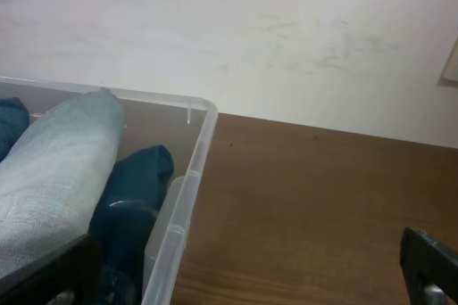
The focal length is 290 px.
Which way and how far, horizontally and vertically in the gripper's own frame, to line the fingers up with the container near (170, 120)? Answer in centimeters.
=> 8.3 cm to the left and 4.9 cm down.
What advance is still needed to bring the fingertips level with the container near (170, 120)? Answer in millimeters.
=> 257 mm.
